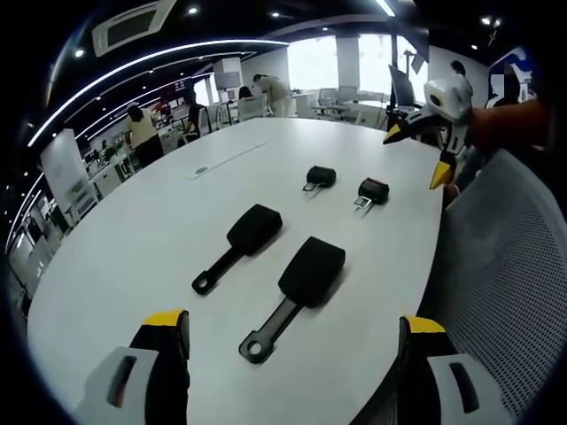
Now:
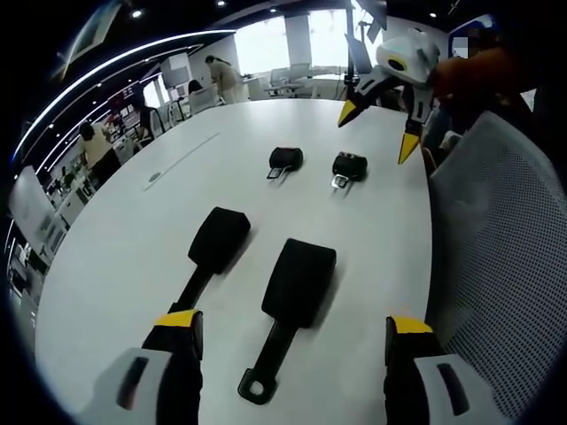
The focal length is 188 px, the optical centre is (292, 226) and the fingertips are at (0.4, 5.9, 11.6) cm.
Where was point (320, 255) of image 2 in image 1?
[331, 252]
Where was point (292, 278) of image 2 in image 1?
[307, 264]
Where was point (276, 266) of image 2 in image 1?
[296, 255]
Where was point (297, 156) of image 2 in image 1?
[330, 175]
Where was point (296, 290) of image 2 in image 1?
[309, 274]
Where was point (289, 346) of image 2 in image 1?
[292, 320]
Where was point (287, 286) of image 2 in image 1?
[302, 269]
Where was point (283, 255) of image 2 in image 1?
[302, 248]
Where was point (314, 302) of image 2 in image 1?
[321, 288]
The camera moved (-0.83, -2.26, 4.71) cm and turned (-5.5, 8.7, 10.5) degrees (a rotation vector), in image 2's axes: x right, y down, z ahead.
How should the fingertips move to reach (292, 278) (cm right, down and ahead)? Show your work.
Same point in image 1: (307, 264)
Lens distortion: small
With the camera's turn undone = (307, 264) rotated by (5.5, -8.7, -10.5) degrees = (283, 245)
Disparity in y = 245 - 278 = -33 px
Pixels from centre = 245 - 226 = 19 px
Depth = (focal length * move down - pixels from centre * move ahead) / disparity = (188 * (-2.26) - 19 * 4.71) / (-33) = (-424.88 - 89.49) / (-33) = -514.37 / (-33) = 15.6 cm
Right of the camera = (x - centre x) * depth / focal length = (292 - 292) * 15.6 / 188 = 0.0 cm
Down from the camera = (y - centre y) * depth / focal length = (278 - 226) * 15.6 / 188 = 4.3 cm
From the fingertips = (right, down, depth) - fingertips = (0.0, 4.3, 15.6) - (0.4, 5.9, 11.6) = (-0.4, -1.6, 4.0) cm
Between the fingers? no
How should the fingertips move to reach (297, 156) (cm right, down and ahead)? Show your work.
Same point in image 1: (330, 175)
Lens distortion: small
With the camera's turn undone = (330, 175) rotated by (5.5, -8.7, -10.5) degrees = (290, 152)
Disparity in x = 290 - 297 = -7 px, too small to triangulate
Depth: about 29.7 cm
Right of the camera: about 0.8 cm
Down from the camera: about -11.7 cm
From the fingertips = (right, down, depth) - fingertips = (0.8, -11.7, 29.7) - (0.4, 5.9, 11.6) = (0.4, -17.6, 18.1) cm
Between the fingers? no
